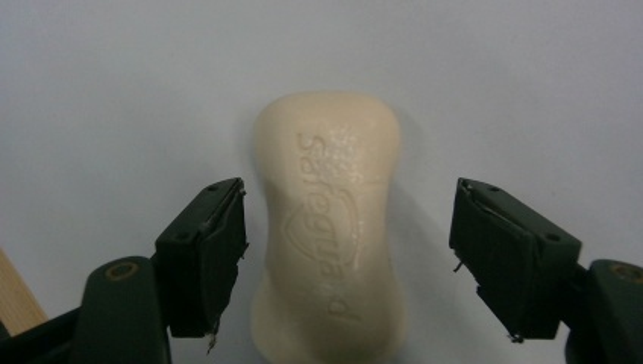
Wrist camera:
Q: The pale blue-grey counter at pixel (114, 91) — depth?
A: 13.8 centimetres.
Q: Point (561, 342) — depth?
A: 10.9 centimetres.
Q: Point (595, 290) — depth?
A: 6.0 centimetres.
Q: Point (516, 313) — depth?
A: 7.0 centimetres.
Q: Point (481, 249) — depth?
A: 8.3 centimetres.
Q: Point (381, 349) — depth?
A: 9.8 centimetres.
